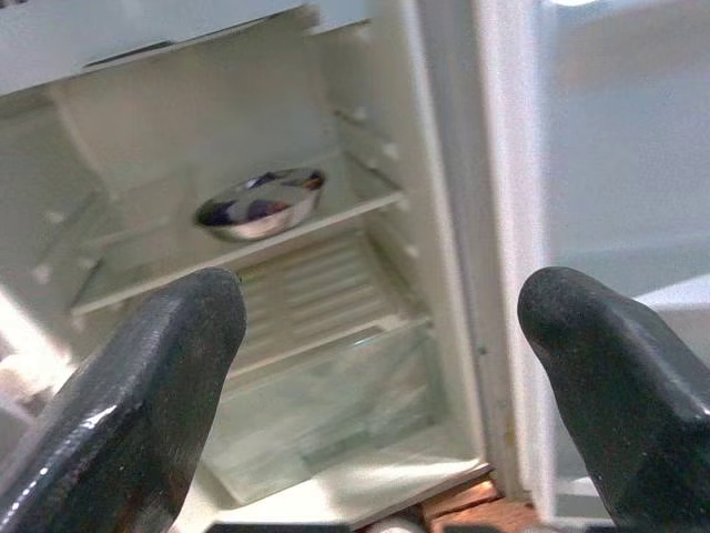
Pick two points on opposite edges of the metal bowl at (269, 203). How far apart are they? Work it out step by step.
Physical size ≈ 14.1 cm
Edge pixels: (205, 228), (324, 183)
Apparent size = √((324 - 205)² + (228 - 183)²) = 127 px
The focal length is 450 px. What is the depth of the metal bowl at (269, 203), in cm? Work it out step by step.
Distance from the camera = focal length · physical size / apparent size = 450 · 14.1 / 127 = 50.0 cm
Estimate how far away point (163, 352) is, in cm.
6.5
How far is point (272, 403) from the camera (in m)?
0.603
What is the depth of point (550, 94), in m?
0.244
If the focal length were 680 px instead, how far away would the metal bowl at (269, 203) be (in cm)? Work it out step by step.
Distance from the camera = focal length · physical size / apparent size = 680 · 14.1 / 127 = 75.5 cm
